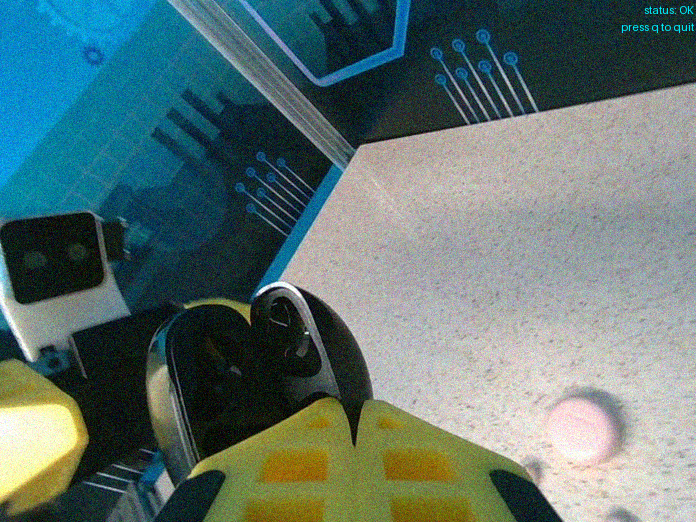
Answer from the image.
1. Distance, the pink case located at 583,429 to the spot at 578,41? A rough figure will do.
40 cm
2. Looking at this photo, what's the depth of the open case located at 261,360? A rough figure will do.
10 cm
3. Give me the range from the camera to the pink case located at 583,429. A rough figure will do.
31 cm
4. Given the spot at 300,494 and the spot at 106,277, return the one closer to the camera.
The spot at 300,494
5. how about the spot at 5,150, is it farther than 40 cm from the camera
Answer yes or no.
Yes
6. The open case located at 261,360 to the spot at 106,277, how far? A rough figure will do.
16 cm
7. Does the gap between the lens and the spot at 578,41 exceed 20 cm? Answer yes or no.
Yes
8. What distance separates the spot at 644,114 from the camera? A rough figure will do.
45 cm
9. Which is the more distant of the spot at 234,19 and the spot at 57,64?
The spot at 234,19
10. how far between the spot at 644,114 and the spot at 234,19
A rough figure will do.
63 cm
